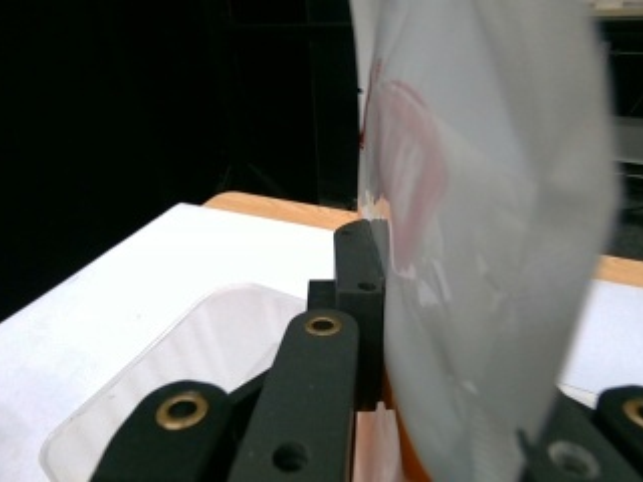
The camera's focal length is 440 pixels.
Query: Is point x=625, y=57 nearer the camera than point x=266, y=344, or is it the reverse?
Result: point x=266, y=344
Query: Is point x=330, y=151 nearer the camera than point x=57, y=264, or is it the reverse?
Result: point x=57, y=264
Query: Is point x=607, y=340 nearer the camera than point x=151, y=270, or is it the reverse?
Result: point x=607, y=340
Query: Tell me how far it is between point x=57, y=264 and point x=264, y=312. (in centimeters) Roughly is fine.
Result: ~97 centimeters
